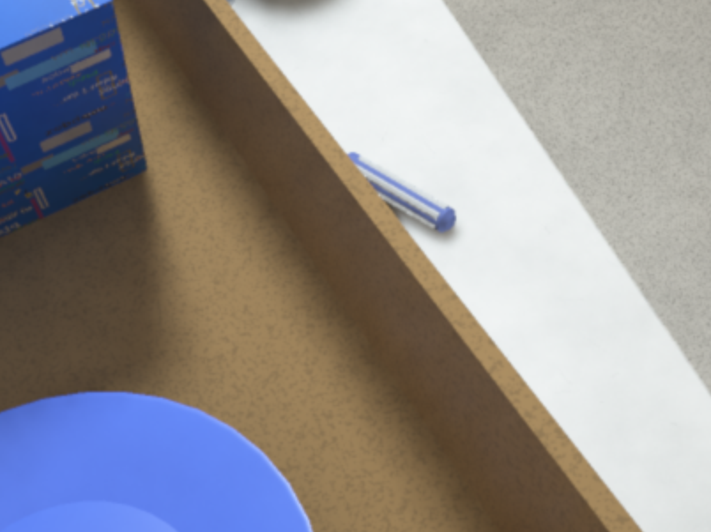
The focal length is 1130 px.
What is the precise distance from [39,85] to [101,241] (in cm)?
13.3

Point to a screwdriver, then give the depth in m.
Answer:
(405, 195), 0.599 m

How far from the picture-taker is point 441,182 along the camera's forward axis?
24.45 inches

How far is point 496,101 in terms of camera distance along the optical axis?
65.6 centimetres

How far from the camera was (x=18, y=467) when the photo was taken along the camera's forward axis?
0.52 meters

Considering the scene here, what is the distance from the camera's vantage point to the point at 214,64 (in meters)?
0.60

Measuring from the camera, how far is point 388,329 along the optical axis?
1.662ft

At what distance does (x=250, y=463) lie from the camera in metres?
0.50

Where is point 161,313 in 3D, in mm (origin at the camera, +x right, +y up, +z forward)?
(-100, -25, 582)

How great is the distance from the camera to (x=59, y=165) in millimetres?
585

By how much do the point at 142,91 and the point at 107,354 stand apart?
19.7cm

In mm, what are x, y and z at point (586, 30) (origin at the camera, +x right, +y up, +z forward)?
(366, 373, 1846)

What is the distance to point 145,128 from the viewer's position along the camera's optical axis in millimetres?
672
